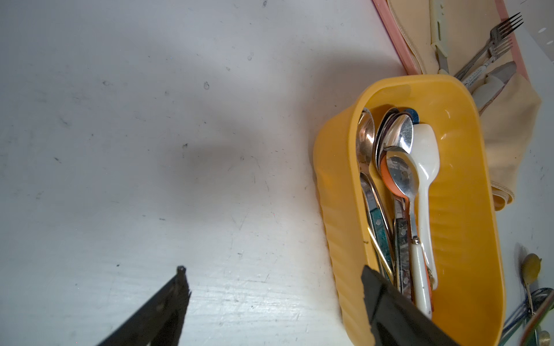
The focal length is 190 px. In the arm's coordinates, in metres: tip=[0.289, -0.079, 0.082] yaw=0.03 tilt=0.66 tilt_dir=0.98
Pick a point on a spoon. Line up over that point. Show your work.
Spoon: pixel (424, 154)
Going straight down, the gripper lands at: (240, 238)
Error right in the image ~ 0.191 m
Error up in the image ~ 0.069 m
Image right, in the arm's axes = (cos(yaw), sin(yaw)) = (cos(0.03), sin(0.03)) = (1.000, 0.030)
Image up, in the arm's axes = (-sin(yaw), cos(yaw)) = (-0.030, 1.000)
Move = error right * image right + error up * image up = 0.191 * (1.000, 0.030) + 0.069 * (-0.030, 1.000) = (0.189, 0.075) m
Target = tip + move = (0.289, -0.079) + (0.189, 0.075) = (0.478, -0.004) m
Length of the move = sqrt(0.189**2 + 0.075**2) = 0.203 m
Lined up before moving (within 0.02 m)? 0.203 >= 0.02, so no
